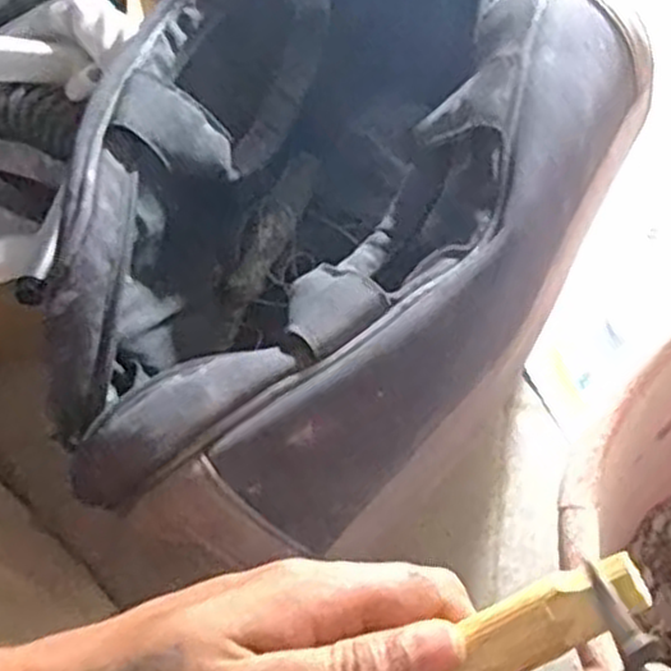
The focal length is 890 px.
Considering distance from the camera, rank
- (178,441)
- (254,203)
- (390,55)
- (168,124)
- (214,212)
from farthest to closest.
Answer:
(214,212) > (254,203) > (390,55) > (168,124) > (178,441)

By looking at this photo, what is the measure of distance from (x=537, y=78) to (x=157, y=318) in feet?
0.73

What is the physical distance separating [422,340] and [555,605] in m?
0.15

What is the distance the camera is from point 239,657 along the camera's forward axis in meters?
0.22

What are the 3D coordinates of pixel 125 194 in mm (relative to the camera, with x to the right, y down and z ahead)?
(-95, -65, 419)

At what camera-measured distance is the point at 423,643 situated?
0.739 feet

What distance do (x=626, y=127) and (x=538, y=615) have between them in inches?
12.42

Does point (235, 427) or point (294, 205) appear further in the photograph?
point (294, 205)

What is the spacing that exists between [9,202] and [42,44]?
11.7 cm

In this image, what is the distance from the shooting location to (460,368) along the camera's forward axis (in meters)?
0.39

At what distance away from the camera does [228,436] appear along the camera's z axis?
0.34m

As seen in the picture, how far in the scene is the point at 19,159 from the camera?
2.326ft

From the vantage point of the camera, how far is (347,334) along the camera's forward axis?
0.36 m

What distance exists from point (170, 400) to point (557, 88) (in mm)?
216

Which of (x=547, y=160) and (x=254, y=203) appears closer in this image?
(x=547, y=160)

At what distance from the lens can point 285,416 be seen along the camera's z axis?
0.34m

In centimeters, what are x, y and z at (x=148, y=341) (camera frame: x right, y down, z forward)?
(-9.2, 0.2, 45.9)

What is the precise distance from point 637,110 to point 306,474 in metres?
0.27

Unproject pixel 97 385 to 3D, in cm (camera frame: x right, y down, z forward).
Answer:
(-10.1, 2.1, 40.3)

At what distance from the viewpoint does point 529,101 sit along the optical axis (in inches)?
15.26

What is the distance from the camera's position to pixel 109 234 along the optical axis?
404 mm

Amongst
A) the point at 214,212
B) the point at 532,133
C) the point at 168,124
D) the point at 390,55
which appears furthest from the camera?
the point at 214,212

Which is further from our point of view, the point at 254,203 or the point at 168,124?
the point at 254,203
